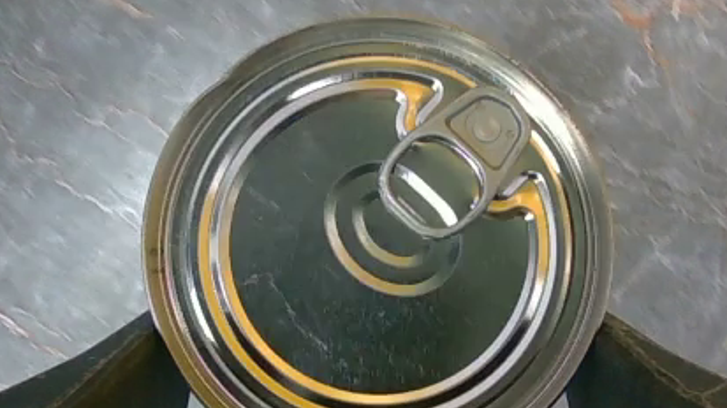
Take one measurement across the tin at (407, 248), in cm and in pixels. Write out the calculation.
Actual size ≈ 8.6 cm
Edge pixels: (143, 248), (611, 248)
Apparent size = 611 - 143 = 468 px
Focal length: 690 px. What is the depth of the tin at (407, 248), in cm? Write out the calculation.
Depth = focal length * actual size / apparent size = 690 * 8.6 / 468 = 12.7 cm
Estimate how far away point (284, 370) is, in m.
0.12
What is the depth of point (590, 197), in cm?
12.6
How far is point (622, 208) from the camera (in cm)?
23.7
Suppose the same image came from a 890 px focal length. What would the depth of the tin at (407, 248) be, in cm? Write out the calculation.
Depth = focal length * actual size / apparent size = 890 * 8.6 / 468 = 16.4 cm
